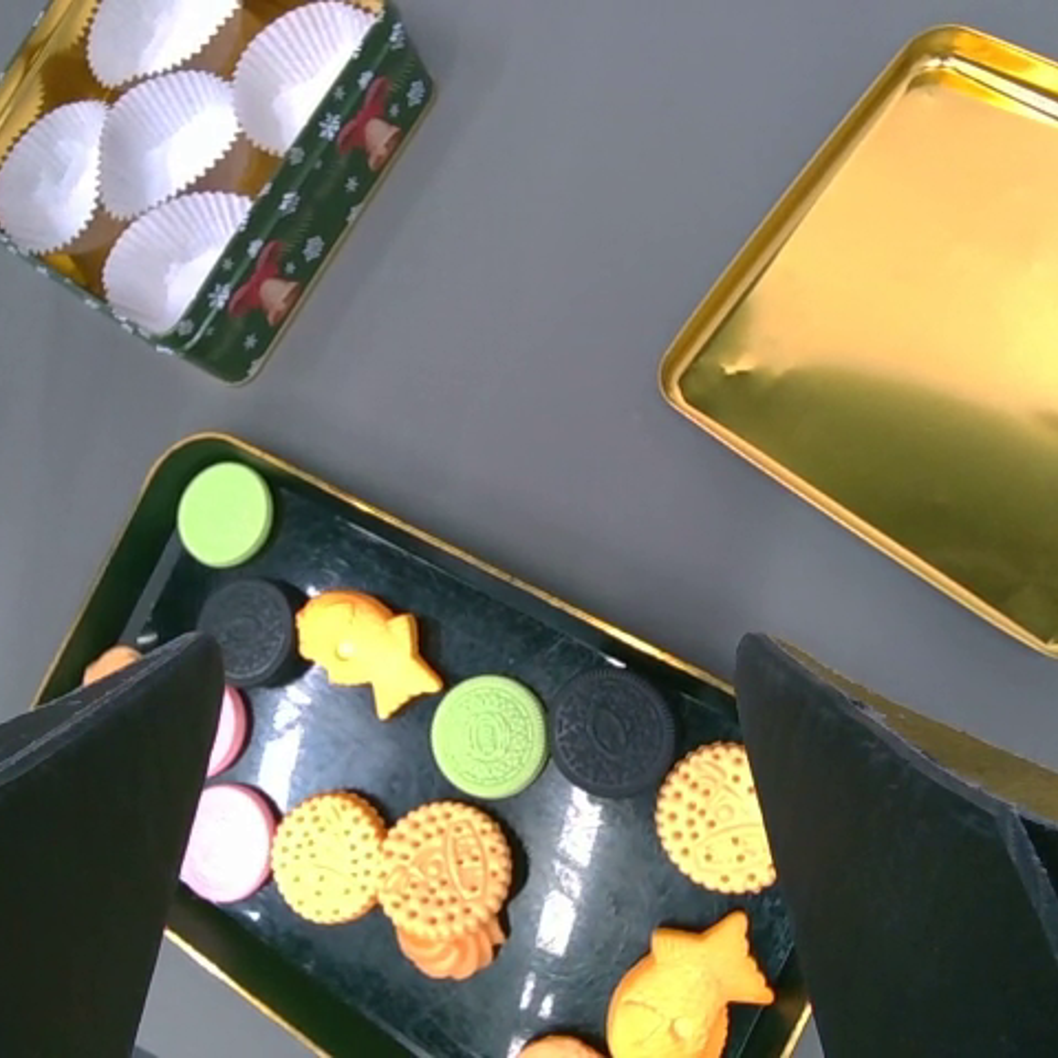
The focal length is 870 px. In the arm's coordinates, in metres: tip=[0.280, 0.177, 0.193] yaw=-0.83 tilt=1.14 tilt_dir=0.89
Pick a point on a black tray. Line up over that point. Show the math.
Black tray: pixel (594, 882)
Spot straight below the gripper: (618, 705)
Error right in the picture ≈ -0.013 m
Error up in the picture ≈ -0.061 m
Picture right, in the arm's axes = (cos(yaw), sin(yaw)) = (cos(-0.83), sin(-0.83)) = (0.675, -0.738)
Picture up, in the arm's axes = (-sin(yaw), cos(yaw)) = (0.738, 0.675)
Move = error right · picture right + error up · picture up = -0.013 · (0.675, -0.738) + (-0.061) · (0.738, 0.675) = (-0.054, -0.032) m
Goal = tip + move = (0.280, 0.177) + (-0.054, -0.032) = (0.226, 0.145) m
Length of the move = √((-0.054)² + (-0.032)²) = 0.063 m
Lined up already (within 0.02 m)? 0.063 ≥ 0.02, so no
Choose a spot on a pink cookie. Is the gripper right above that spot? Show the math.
Pink cookie: pixel (225, 869)
Spot straight below the gripper: (618, 705)
Error right in the picture ≈ -0.158 m
Error up in the picture ≈ -0.062 m
Picture right, in the arm's axes = (cos(yaw), sin(yaw)) = (cos(-0.83), sin(-0.83)) = (0.675, -0.738)
Picture up, in the arm's axes = (-sin(yaw), cos(yaw)) = (0.738, 0.675)
Move = error right · picture right + error up · picture up = -0.158 · (0.675, -0.738) + (-0.062) · (0.738, 0.675) = (-0.152, 0.075) m
Goal = tip + move = (0.280, 0.177) + (-0.152, 0.075) = (0.128, 0.252) m
Length of the move = √((-0.152)² + 0.075²) = 0.169 m
Lined up (within 0.02 m)? 0.169 ≥ 0.02, so no
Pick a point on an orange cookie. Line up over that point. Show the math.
Orange cookie: pixel (710, 832)
Spot straight below the gripper: (618, 705)
Error right in the picture ≈ 0.029 m
Error up in the picture ≈ -0.042 m
Picture right, in the arm's axes = (cos(yaw), sin(yaw)) = (cos(-0.83), sin(-0.83)) = (0.675, -0.738)
Picture up, in the arm's axes = (-sin(yaw), cos(yaw)) = (0.738, 0.675)
Move = error right · picture right + error up · picture up = 0.029 · (0.675, -0.738) + (-0.042) · (0.738, 0.675) = (-0.011, -0.050) m
Goal = tip + move = (0.280, 0.177) + (-0.011, -0.050) = (0.269, 0.127) m
Length of the move = √((-0.011)² + (-0.050)²) = 0.051 m
Lined up already (within 0.02 m)? 0.051 ≥ 0.02, so no
